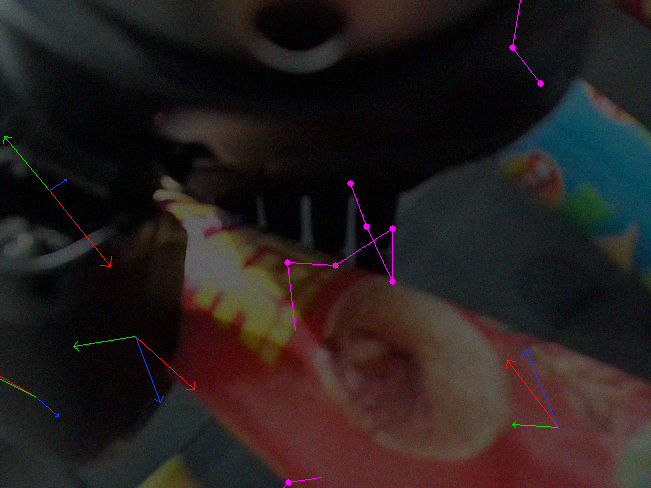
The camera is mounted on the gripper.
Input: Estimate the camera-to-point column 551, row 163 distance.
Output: 194 mm
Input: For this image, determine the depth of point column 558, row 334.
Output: 316 mm
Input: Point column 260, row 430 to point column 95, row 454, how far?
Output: 39 mm
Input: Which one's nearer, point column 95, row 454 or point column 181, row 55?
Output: point column 181, row 55
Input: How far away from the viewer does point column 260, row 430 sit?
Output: 74 mm
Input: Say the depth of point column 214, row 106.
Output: 45 mm
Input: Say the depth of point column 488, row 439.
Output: 60 mm
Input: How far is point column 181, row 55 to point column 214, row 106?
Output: 7 mm
